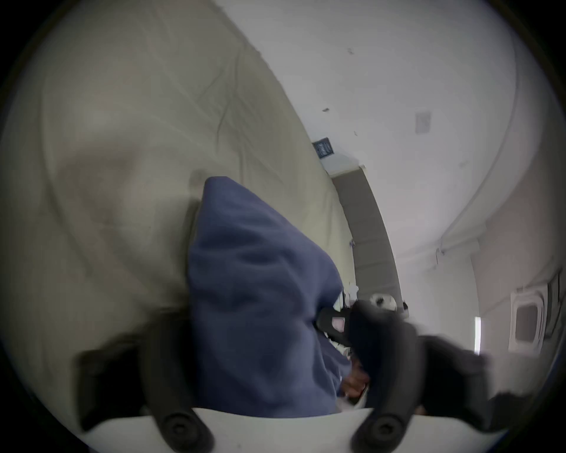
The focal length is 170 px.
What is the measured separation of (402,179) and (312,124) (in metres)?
1.182

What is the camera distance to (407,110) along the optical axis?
81.1cm

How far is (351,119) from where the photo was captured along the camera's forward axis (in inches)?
37.89

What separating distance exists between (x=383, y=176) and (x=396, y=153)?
296mm

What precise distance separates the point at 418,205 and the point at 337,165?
1382 mm

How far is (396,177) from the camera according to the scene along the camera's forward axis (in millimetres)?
1450

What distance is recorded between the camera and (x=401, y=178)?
1452mm

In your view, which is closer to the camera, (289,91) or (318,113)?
(289,91)

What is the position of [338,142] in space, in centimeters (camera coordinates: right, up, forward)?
(42.9, 65.7, 114.1)

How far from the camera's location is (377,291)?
0.893 metres

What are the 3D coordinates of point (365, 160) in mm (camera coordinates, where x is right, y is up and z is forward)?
(725, 587, 1298)

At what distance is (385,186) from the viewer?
1.561 metres

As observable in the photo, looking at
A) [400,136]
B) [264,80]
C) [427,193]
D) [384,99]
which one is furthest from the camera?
[427,193]

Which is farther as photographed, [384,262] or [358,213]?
[358,213]

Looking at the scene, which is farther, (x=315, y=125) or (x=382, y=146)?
(x=382, y=146)

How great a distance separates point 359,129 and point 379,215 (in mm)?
662

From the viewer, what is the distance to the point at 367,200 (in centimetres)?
119.5

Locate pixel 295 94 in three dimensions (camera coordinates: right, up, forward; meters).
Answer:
(0.077, 0.809, 0.810)

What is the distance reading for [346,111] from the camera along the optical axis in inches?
35.94

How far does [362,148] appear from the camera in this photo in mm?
1191

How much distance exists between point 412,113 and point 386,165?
57.2 centimetres

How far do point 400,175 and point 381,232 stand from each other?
2.794ft

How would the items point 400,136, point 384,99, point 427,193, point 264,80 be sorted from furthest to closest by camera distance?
point 427,193 > point 400,136 > point 384,99 > point 264,80
